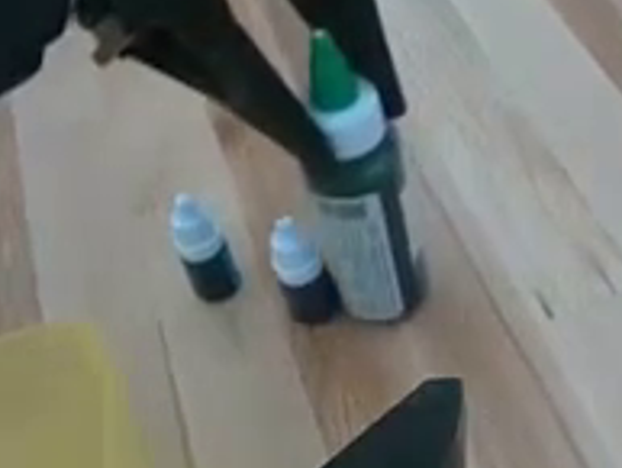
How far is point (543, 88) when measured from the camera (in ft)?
1.545

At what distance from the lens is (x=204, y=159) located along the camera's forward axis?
1.589ft

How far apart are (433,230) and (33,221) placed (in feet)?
0.578

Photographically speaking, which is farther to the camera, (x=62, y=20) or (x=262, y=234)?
(x=262, y=234)

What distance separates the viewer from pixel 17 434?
0.356 m

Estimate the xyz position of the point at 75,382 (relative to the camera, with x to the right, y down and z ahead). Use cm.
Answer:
(-7.2, 4.7, 34.6)

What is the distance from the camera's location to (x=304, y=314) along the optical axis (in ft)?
1.311

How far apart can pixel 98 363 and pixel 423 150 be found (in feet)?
0.610

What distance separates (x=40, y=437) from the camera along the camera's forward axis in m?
0.357

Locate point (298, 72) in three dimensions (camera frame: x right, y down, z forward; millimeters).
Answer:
(-4, -78, 514)

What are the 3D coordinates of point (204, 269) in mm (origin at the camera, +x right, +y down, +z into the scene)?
(-38, 13, 412)

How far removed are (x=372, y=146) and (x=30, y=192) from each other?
213 millimetres

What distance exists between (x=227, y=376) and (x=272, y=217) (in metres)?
0.080

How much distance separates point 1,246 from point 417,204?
0.178 metres

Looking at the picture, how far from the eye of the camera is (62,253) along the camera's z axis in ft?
1.515

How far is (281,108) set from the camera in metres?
0.328

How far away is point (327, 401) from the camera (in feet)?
1.249

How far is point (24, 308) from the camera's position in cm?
44.4

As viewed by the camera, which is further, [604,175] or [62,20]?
[604,175]

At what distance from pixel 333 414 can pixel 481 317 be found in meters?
0.066
